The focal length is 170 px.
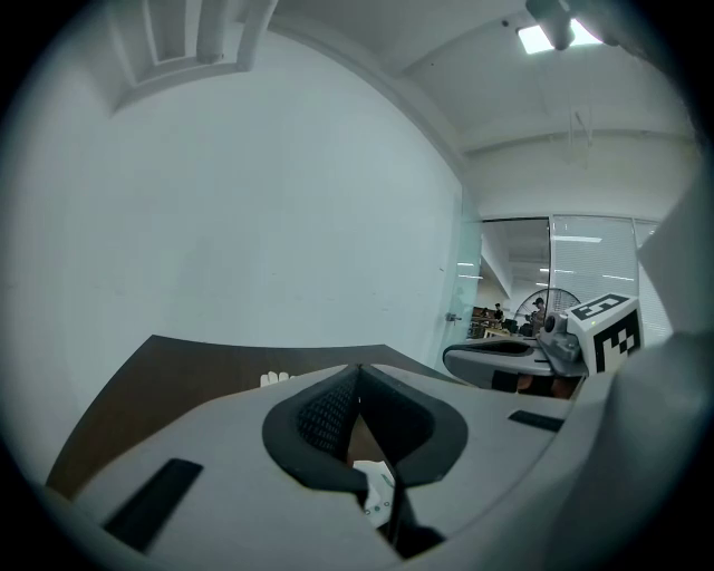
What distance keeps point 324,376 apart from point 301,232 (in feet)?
2.562

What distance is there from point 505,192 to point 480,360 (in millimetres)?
3336

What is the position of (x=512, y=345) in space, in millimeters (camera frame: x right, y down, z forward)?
(167, 67, 141)

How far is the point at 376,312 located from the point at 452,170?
2.113 metres

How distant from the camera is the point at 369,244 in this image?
3.379ft

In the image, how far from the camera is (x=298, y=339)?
0.789 meters

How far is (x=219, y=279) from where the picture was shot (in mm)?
565

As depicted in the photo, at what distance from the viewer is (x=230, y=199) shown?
0.553 m

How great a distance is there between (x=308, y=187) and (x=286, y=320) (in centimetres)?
65.8

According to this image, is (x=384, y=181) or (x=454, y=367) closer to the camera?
(x=454, y=367)

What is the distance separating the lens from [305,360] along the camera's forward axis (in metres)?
0.677

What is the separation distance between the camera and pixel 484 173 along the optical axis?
7.420 ft

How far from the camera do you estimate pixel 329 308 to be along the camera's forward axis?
0.889m

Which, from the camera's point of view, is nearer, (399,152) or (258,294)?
(258,294)

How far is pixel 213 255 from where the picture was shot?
54.3 centimetres

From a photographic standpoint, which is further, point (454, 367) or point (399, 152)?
point (399, 152)

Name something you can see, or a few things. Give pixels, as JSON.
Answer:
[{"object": "pack", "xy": [379, 492]}]

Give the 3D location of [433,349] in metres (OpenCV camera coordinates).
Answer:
(0.790, 0.705, 1.658)
